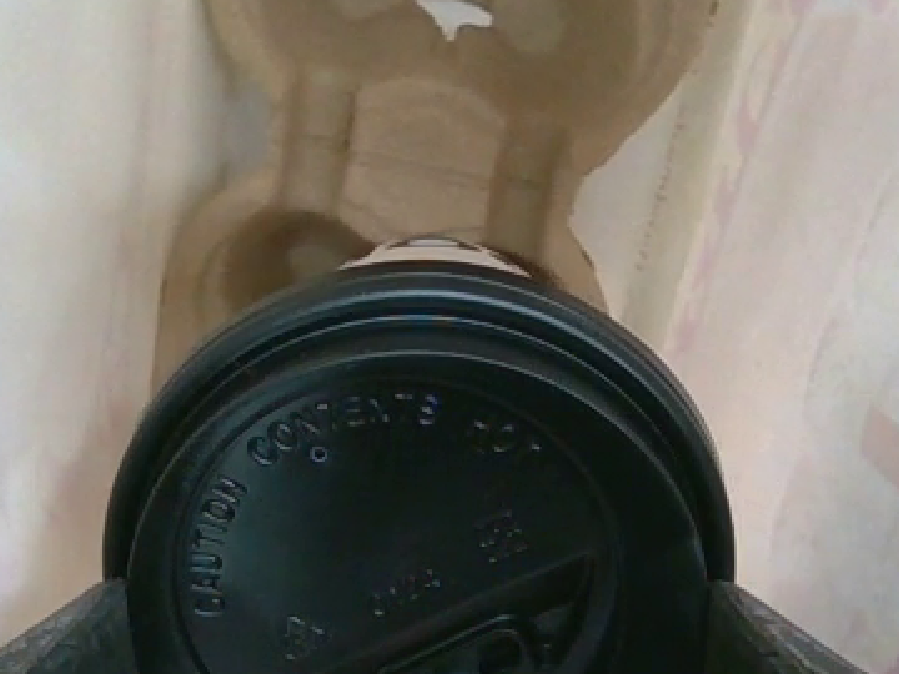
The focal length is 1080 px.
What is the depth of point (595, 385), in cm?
13.0
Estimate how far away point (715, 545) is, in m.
0.136
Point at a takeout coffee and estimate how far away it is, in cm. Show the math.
Pixel: (408, 515)
Edge pixels: (116, 499), (702, 626)
Size in the image = sqrt((702 - 116)^2 + (626 - 499)^2) = 600 px
Physical size: about 7.5 cm
Distance from the camera = focal length * physical size / size in the image = 1080 * 7.5 / 600 = 13.5 cm
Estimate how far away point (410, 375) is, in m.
0.127
